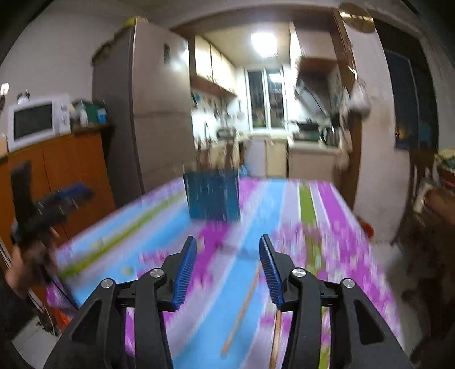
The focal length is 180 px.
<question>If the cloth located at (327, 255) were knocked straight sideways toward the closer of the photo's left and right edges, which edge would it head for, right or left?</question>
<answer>right</answer>
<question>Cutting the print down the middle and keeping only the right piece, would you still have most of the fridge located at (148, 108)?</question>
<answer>no</answer>
